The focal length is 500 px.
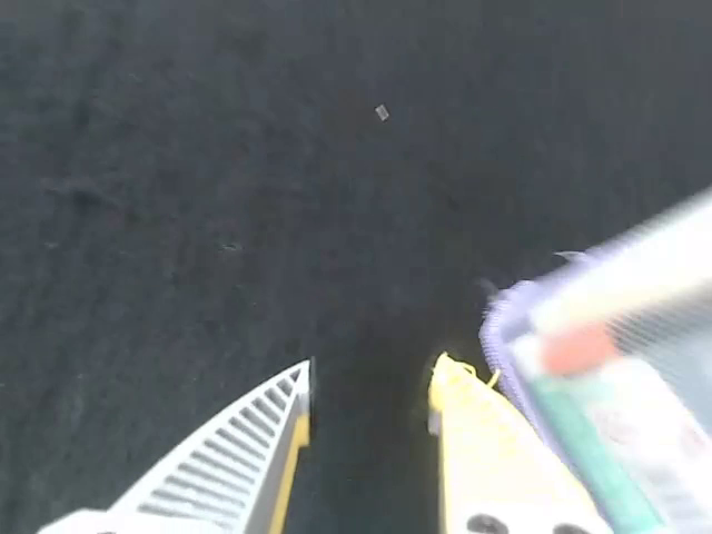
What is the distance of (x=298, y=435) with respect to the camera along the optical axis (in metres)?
0.108

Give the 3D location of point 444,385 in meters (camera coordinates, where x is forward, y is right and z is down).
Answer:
(0.116, 0.023, 0.028)

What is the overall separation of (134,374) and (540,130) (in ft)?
0.613

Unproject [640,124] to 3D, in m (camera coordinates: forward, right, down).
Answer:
(0.228, 0.133, -0.062)

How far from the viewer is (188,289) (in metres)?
0.179

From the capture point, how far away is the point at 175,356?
174 mm

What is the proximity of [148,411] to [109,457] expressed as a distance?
1.8 centimetres

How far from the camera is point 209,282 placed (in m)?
0.181

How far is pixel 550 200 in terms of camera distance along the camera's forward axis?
0.694 ft

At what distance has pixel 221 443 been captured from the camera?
9.3 centimetres

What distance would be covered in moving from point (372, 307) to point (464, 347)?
0.126ft

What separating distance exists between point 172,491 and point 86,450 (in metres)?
0.104

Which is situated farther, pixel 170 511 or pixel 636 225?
pixel 636 225

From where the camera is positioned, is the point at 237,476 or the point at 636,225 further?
the point at 636,225

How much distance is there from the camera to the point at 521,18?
229mm

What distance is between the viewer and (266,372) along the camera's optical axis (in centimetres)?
17.8

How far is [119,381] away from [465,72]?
7.15 inches

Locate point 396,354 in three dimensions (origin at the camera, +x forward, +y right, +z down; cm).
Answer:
(18.7, 1.9, 3.4)

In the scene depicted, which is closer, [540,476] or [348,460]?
[540,476]

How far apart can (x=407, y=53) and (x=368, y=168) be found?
0.181 feet

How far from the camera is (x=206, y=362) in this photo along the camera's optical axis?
17.5cm
